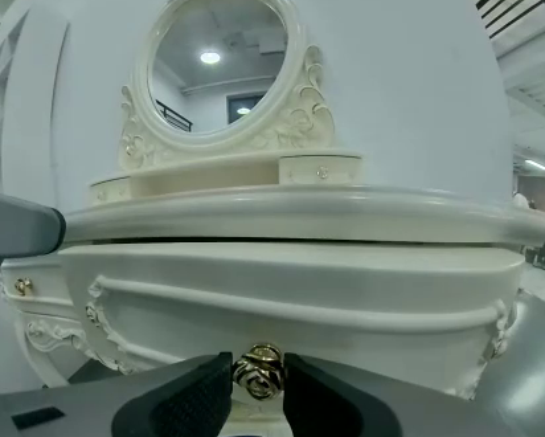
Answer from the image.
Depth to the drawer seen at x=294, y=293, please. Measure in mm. Approx. 94 millimeters
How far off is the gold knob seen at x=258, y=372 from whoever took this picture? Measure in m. Approx. 0.08 meters
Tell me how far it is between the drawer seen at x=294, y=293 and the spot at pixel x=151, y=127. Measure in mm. Approx. 661 millimeters
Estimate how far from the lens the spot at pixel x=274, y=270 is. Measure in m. Approx. 0.10 meters
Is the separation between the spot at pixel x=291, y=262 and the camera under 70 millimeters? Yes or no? No
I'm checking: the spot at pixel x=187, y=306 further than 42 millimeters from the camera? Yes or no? Yes
